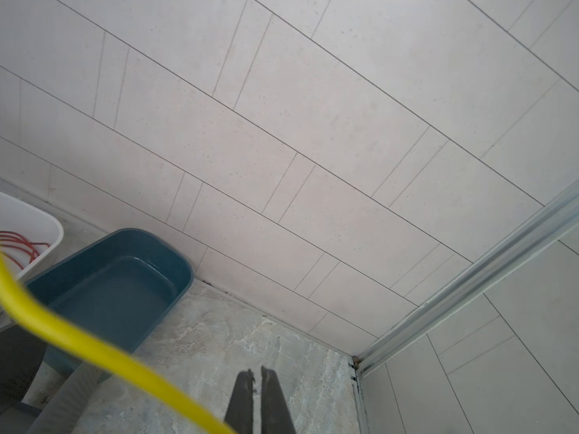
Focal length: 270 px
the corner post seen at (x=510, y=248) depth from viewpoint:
20.0in
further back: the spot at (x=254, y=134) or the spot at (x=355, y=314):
the spot at (x=355, y=314)
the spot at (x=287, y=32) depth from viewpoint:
15.3in
